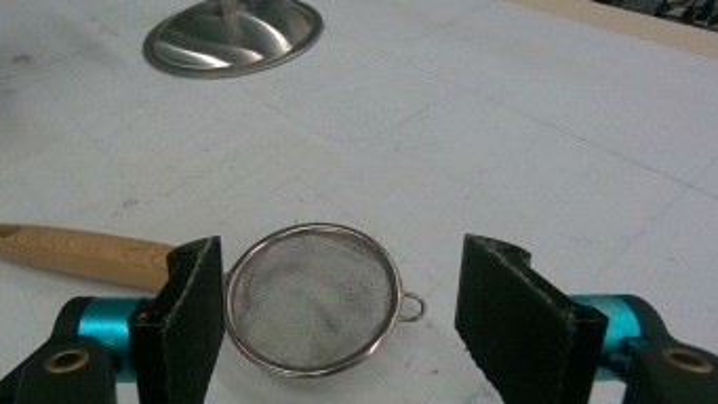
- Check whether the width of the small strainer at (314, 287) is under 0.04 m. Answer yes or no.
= No.
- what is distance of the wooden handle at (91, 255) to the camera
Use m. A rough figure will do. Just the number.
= 0.20
